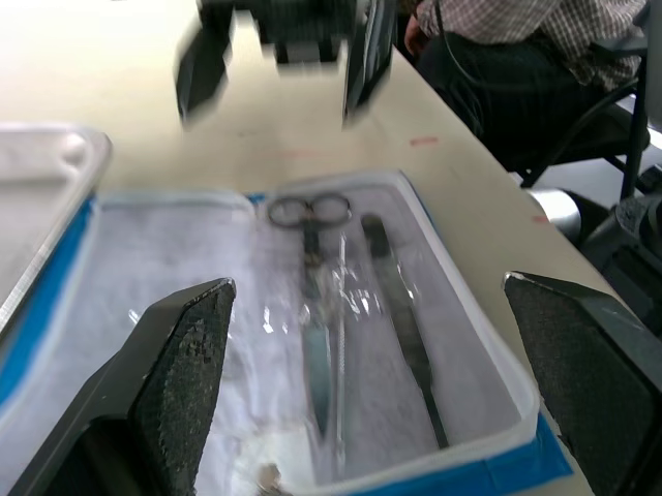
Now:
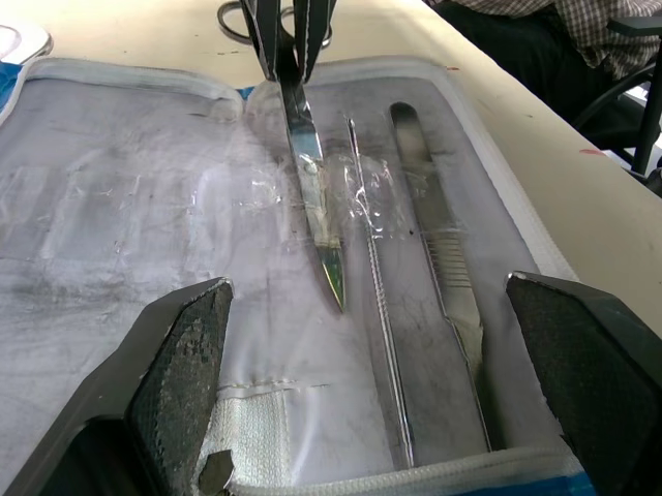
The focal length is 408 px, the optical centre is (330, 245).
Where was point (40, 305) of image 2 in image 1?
hidden
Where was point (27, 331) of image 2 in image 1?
hidden
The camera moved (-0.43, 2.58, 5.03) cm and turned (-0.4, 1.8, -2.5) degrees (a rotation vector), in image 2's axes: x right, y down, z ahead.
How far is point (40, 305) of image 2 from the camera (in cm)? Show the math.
Same point in image 1: hidden, so can't triangulate
Estimated depth ≈ 10.3 cm
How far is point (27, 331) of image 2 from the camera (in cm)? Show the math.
Same point in image 1: hidden, so can't triangulate
Estimated depth ≈ 9.7 cm
